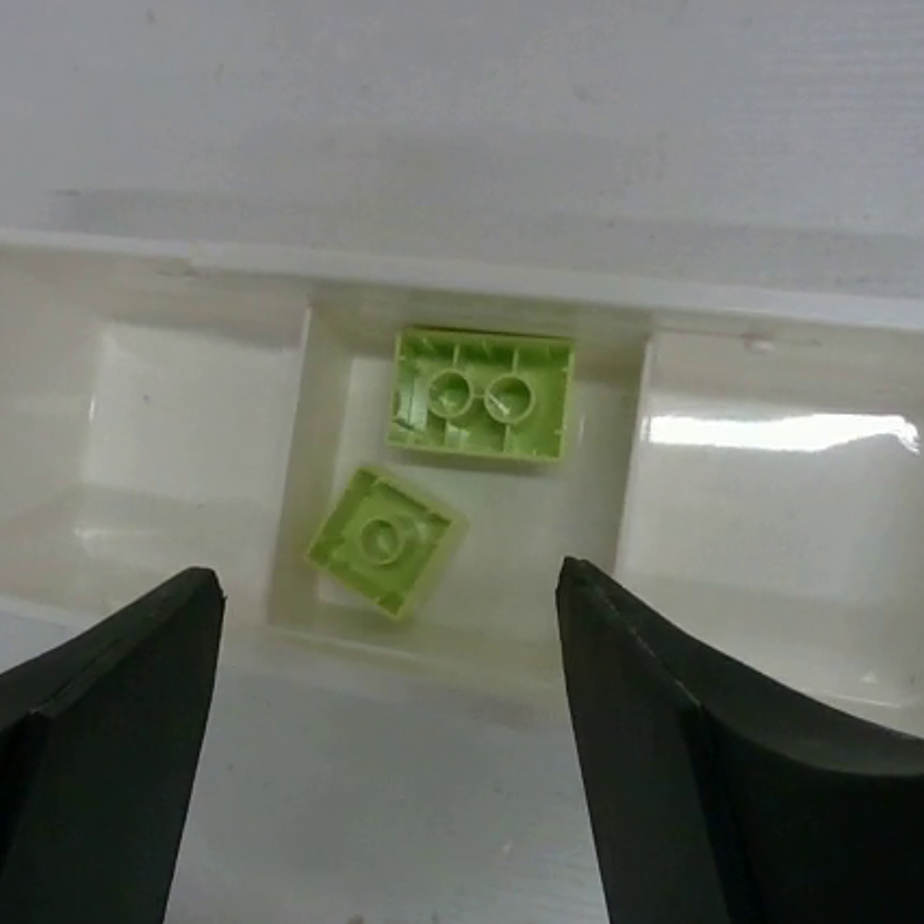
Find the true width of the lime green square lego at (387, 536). Somewhere near 3.3 centimeters.
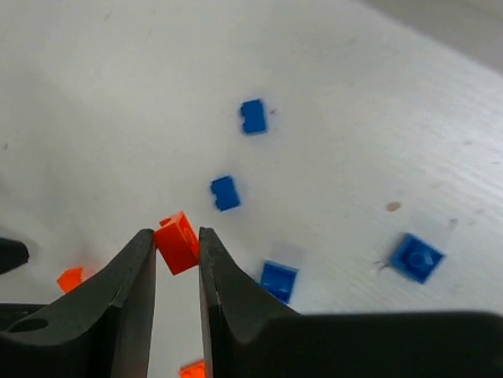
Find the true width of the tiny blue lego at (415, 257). Somewhere near 1.7 centimeters.
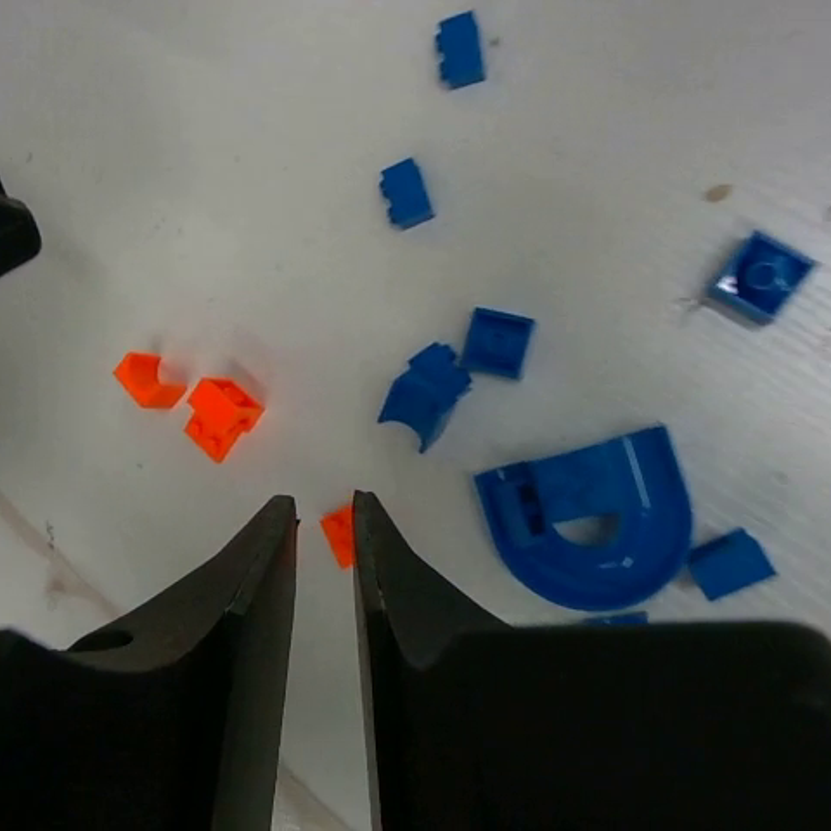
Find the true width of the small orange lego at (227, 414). Somewhere near 1.9 centimeters.
